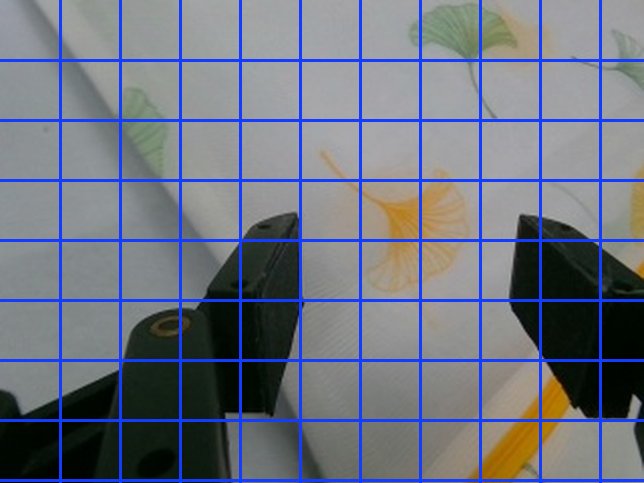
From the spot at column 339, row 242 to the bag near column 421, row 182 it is 4.5 centimeters.
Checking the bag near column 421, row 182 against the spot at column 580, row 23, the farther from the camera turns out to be the spot at column 580, row 23.
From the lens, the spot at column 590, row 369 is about 7.0 centimeters away.
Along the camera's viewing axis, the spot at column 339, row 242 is 15.7 centimeters out.
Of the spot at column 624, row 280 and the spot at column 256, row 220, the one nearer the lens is the spot at column 624, row 280.
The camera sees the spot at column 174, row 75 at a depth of 16.3 centimeters.
